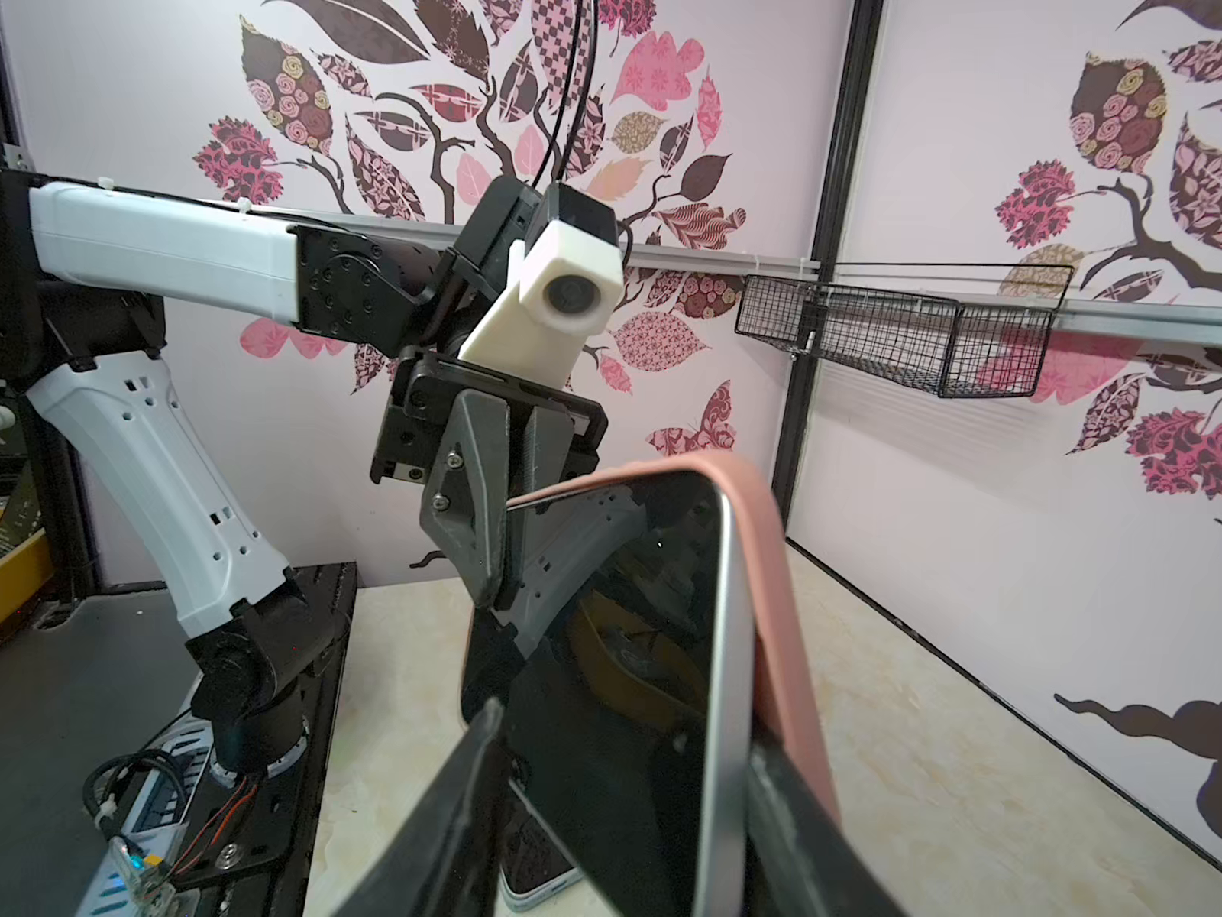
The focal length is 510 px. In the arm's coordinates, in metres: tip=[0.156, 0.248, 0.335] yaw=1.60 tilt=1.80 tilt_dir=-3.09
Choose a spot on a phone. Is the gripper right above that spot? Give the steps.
Phone: at (638, 634)
Going straight down, the gripper lands at: (617, 734)
Error right in the picture ≈ 0.002 m
Error up in the picture ≈ 0.005 m
Picture right, in the arm's axes = (cos(yaw), sin(yaw)) = (cos(1.60), sin(1.60)) = (-0.029, 1.000)
Picture up, in the arm's axes = (-sin(yaw), cos(yaw)) = (-1.000, -0.029)
Move = error right × picture right + error up × picture up = 0.002 × (-0.029, 1.000) + 0.005 × (-1.000, -0.029) = (-0.005, 0.002) m
Target = tip + move = (0.156, 0.248) + (-0.005, 0.002) = (0.151, 0.250) m
Length of the move = √((-0.005)² + 0.002²) = 0.005 m
Lined up (within 0.02 m)? 0.005 < 0.02, so yes
